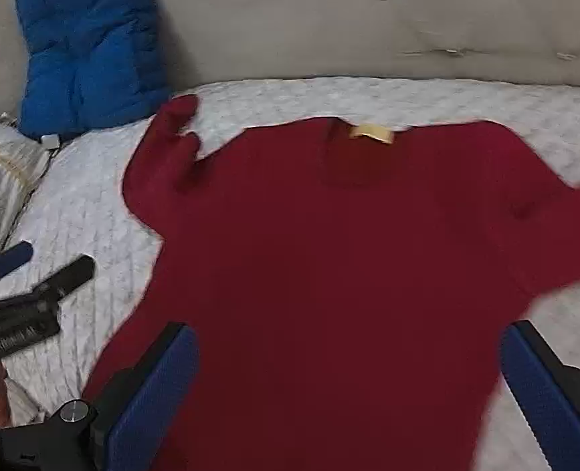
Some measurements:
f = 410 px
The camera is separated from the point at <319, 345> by 12.6 inches.
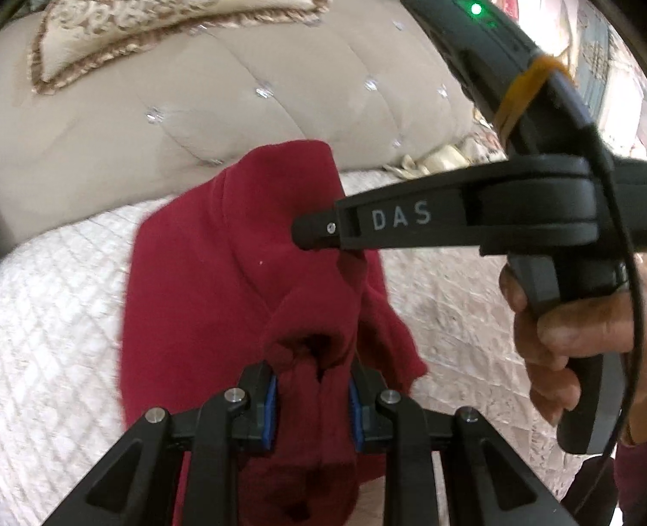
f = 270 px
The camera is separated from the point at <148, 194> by 12.9 inches.
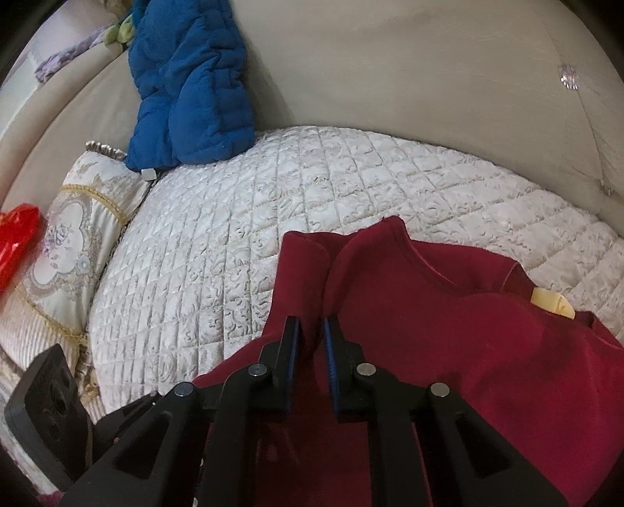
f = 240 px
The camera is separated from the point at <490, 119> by 6.3 inches.
